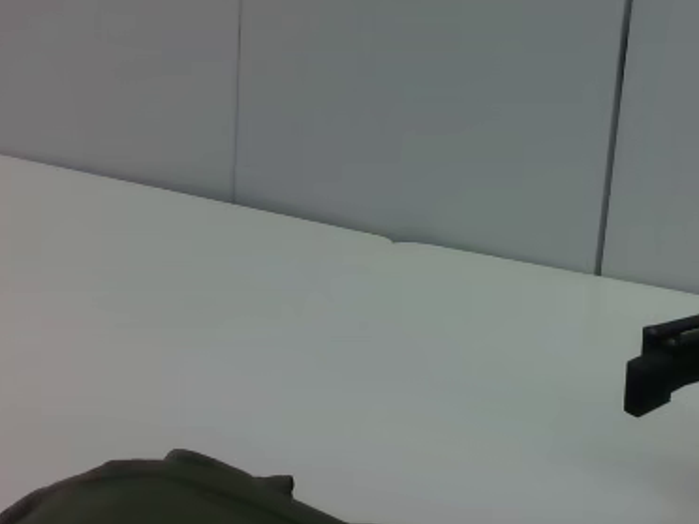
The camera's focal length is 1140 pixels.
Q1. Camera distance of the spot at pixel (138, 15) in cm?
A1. 113.7 cm

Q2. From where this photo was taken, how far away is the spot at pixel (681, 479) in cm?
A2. 54.8 cm

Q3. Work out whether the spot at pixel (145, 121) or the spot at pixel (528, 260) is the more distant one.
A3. the spot at pixel (145, 121)

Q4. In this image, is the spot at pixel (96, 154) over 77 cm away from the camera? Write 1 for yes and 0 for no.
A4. 1

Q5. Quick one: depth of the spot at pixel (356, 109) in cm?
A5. 102.5 cm

